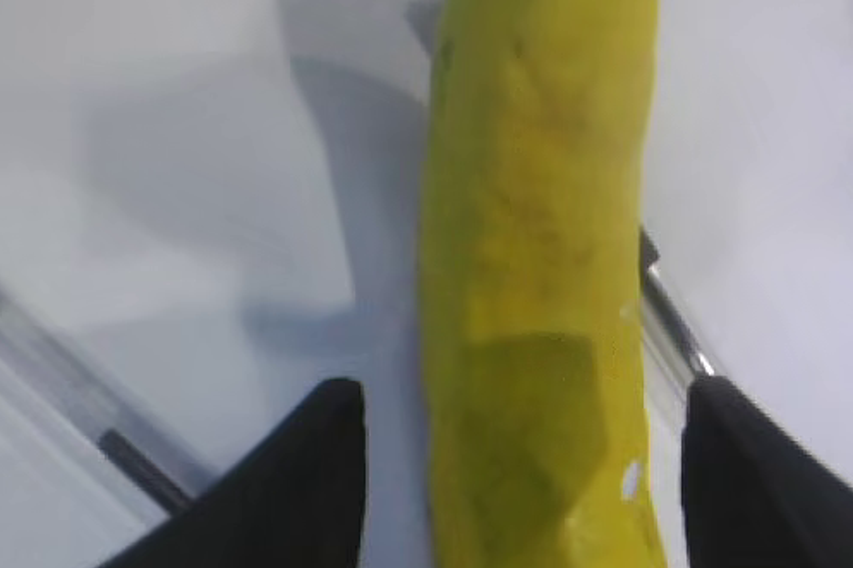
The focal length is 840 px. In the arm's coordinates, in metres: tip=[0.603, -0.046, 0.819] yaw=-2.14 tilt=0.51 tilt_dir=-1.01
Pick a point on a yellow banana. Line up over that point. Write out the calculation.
Yellow banana: at (550, 551)
Going straight down, the gripper lands at: (507, 425)
Error right in the picture ≈ 0.007 m
Error up in the picture ≈ -0.019 m
Picture right, in the arm's axes = (cos(yaw), sin(yaw)) = (cos(-2.14), sin(-2.14)) = (-0.539, -0.842)
Picture up, in the arm's axes = (-sin(yaw), cos(yaw)) = (0.842, -0.539)
Move = error right × picture right + error up × picture up = 0.007 × (-0.539, -0.842) + (-0.019) × (0.842, -0.539) = (-0.020, 0.004) m
New position = tip + move = (0.603, -0.046) + (-0.020, 0.004) = (0.583, -0.042) m
Length of the move = √((-0.020)² + 0.004²) = 0.02040 m
Already lined up (within 0.02 m)? 0.02040 ≥ 0.02, so no
